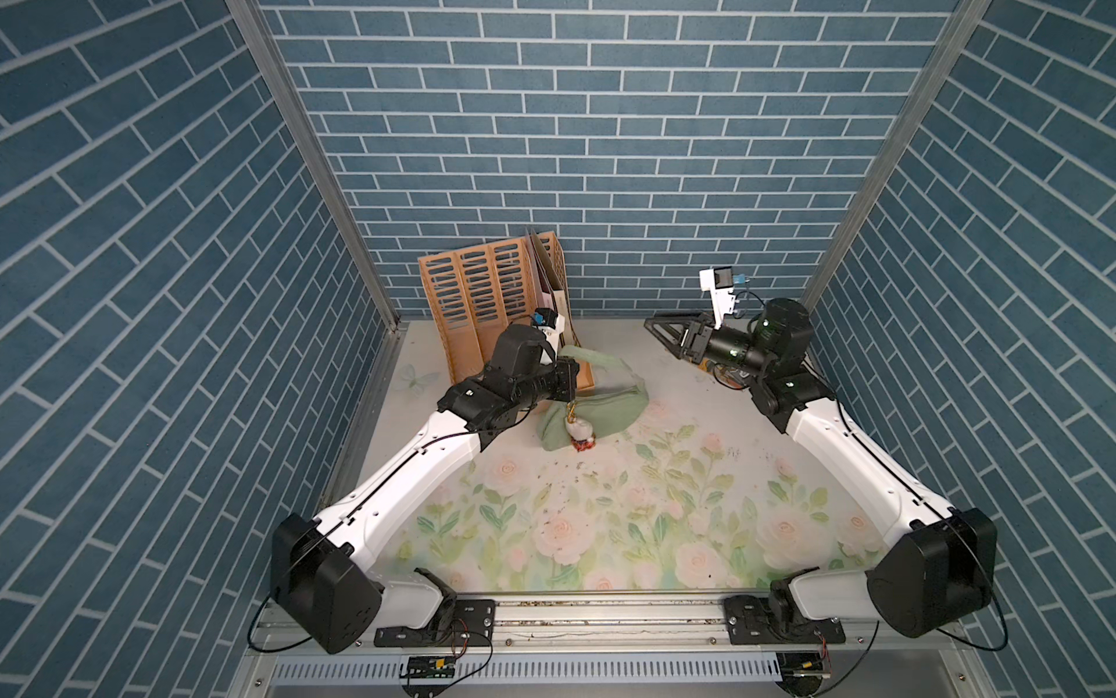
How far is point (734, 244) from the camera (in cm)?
108.0
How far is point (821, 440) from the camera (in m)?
0.522
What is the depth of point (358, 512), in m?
0.428
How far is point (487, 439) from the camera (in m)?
0.546
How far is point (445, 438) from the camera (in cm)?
49.6
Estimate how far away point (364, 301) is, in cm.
113.5
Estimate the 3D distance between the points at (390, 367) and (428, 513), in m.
0.436
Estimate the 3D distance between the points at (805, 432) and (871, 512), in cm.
10.9
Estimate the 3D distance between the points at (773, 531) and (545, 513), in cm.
46.2
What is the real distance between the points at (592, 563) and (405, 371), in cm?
66.6
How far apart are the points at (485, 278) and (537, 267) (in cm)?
22.7
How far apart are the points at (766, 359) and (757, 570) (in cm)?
46.8
